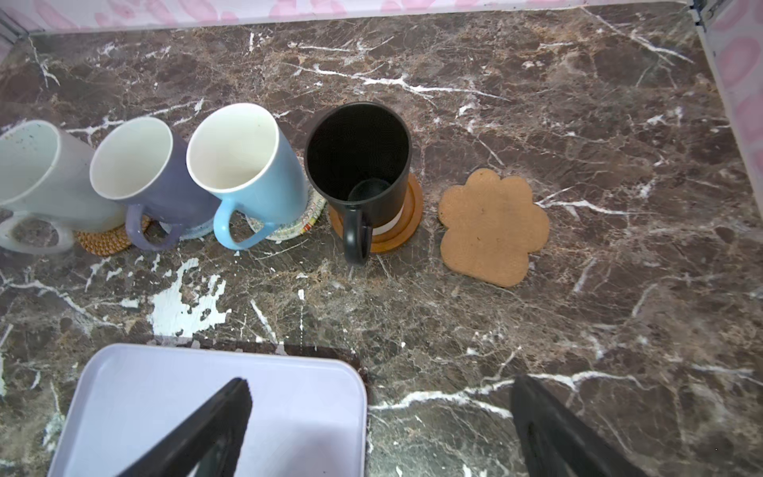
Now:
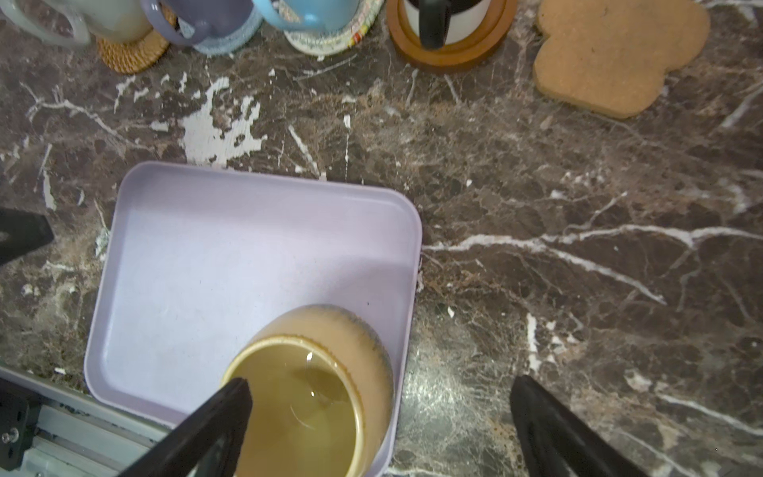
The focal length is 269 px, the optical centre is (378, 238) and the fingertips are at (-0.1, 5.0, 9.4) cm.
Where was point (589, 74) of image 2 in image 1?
[479, 257]
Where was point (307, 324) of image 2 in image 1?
out of view
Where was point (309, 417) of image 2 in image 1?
out of view
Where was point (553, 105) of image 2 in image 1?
[458, 277]
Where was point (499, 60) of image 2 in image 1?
[415, 243]
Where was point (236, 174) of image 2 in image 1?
[199, 352]
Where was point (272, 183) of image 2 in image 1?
[233, 359]
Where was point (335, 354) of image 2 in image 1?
out of view
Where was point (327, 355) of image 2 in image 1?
out of view
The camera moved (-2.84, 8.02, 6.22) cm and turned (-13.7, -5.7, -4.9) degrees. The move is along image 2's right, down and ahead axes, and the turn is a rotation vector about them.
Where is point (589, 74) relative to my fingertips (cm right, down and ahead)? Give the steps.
Match in image 1: (479, 257)
Lens distortion: small, but non-square pixels can throw off triangulation
Depth by eye: about 20.6 cm
Right of the camera: about 16.2 cm
Down from the camera: about -11.8 cm
From the fingertips = (right, down, depth) - fingertips = (16.2, -11.8, 20.6) - (-0.1, 5.0, 9.4) = (16.3, -16.8, 11.2) cm
Between the fingers? no
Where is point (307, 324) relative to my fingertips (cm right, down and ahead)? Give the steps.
Match in image 1: out of view, so can't triangulate
Depth by eye: about 15.5 cm
Right of the camera: about -4.1 cm
Down from the camera: about 4.7 cm
From the fingertips = (right, down, depth) - fingertips = (-4.1, 4.7, 15.5) - (-0.1, 5.0, 9.4) = (-4.0, -0.3, 6.1) cm
Between the fingers? no
